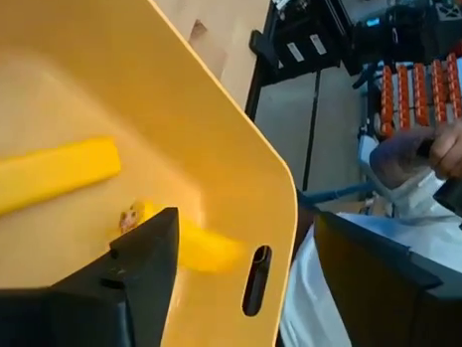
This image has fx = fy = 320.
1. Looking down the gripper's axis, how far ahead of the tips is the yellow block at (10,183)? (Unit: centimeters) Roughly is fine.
4 centimeters
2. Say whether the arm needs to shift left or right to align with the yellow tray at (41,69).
Left
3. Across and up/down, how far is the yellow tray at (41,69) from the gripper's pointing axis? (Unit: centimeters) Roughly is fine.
11 centimeters to the left and 5 centimeters up
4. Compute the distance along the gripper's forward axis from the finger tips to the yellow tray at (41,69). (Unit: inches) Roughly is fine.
3 inches
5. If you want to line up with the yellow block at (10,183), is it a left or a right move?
Left
